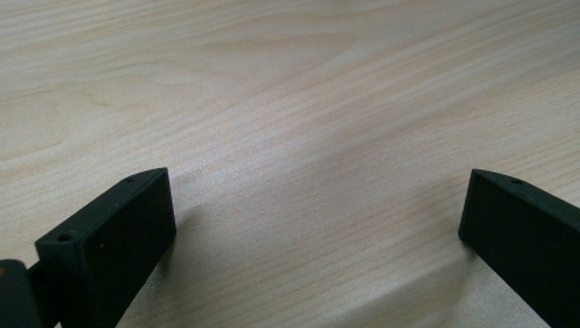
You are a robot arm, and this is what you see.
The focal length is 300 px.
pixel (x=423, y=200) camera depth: 129 mm.
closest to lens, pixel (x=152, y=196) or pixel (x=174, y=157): Pixel (x=152, y=196).
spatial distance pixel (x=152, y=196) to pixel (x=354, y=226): 79 mm.
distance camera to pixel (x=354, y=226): 123 mm.
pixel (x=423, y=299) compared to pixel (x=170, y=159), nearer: Pixel (x=423, y=299).
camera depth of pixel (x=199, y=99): 152 mm.
